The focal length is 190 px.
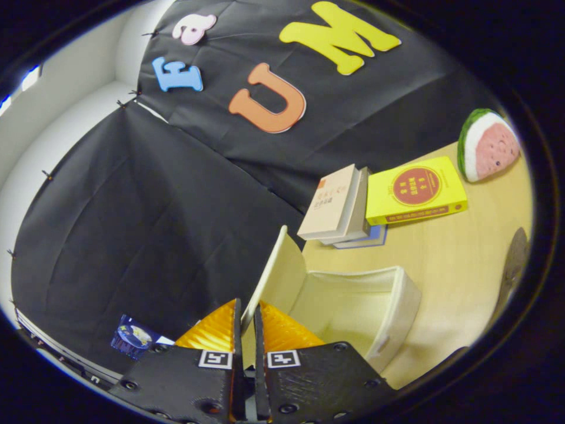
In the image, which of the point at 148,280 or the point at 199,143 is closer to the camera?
the point at 148,280

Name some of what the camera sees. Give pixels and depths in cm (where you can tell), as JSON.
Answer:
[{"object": "storage box", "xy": [395, 306]}, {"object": "books", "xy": [342, 206], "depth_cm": 51.4}, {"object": "watermelon toy", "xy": [487, 144]}]

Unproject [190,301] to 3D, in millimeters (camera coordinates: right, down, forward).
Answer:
(-486, 571, 839)

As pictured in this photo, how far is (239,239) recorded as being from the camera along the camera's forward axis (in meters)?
1.002

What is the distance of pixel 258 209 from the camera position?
1.055 m

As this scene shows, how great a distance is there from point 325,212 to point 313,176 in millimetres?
388

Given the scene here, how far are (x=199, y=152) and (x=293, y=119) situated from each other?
23.90 inches

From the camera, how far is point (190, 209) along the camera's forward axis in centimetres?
93.8

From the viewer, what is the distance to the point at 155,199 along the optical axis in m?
0.864

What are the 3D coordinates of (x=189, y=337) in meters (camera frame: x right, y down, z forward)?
(-0.040, 0.067, 0.061)

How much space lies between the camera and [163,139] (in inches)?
35.90

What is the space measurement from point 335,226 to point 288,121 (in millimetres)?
548

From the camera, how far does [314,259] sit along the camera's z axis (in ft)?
2.058

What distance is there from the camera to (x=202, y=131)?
935 millimetres

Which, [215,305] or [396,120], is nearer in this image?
[396,120]

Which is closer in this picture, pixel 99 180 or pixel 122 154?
pixel 99 180

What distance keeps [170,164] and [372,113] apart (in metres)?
1.046

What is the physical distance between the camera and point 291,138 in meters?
0.791
